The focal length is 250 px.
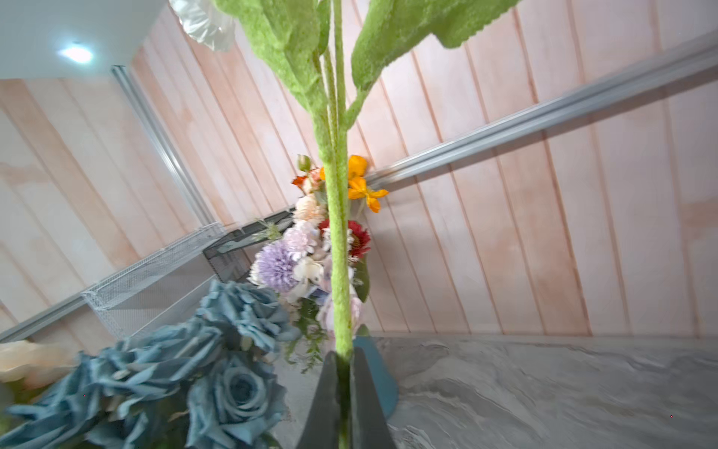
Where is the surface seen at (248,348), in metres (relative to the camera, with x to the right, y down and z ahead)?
(-0.083, 0.107, 0.223)

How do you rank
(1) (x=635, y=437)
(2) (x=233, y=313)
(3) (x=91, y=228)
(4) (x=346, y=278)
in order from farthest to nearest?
(3) (x=91, y=228) > (1) (x=635, y=437) > (2) (x=233, y=313) > (4) (x=346, y=278)

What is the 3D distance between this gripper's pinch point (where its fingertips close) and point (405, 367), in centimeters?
53.0

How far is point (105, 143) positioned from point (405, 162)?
84.1cm

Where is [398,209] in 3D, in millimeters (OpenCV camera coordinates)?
(124, -21, 550)

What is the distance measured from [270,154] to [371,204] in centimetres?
36.5

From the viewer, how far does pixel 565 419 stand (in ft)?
1.156

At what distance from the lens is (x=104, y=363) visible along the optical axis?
0.613ft

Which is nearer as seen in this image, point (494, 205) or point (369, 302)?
point (494, 205)

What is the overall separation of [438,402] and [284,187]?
56.3cm

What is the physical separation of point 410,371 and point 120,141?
3.211 feet

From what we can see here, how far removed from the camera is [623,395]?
0.347 m

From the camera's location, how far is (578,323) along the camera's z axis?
45.4 centimetres

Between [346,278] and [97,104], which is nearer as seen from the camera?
[346,278]

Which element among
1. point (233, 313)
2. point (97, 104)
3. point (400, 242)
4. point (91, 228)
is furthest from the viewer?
point (97, 104)

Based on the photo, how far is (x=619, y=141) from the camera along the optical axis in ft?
1.138

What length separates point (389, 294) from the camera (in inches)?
25.46

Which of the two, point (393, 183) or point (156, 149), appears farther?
point (156, 149)

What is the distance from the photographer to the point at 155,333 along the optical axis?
210mm

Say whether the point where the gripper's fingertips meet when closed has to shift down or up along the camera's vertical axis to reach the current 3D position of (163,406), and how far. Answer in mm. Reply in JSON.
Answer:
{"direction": "down", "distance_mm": 81}

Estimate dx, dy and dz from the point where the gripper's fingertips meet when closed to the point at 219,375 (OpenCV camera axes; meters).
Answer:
(-0.098, 0.068, 0.110)

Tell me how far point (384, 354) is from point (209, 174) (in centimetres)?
71.1

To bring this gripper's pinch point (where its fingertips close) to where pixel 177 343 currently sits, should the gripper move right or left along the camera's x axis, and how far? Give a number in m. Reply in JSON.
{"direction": "left", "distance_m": 0.128}

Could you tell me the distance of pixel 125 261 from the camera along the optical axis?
698 millimetres

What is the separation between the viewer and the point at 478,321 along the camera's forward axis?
1.804 feet

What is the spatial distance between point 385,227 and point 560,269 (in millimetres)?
325

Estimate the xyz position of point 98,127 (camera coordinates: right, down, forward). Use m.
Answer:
(-0.691, -0.247, 0.712)
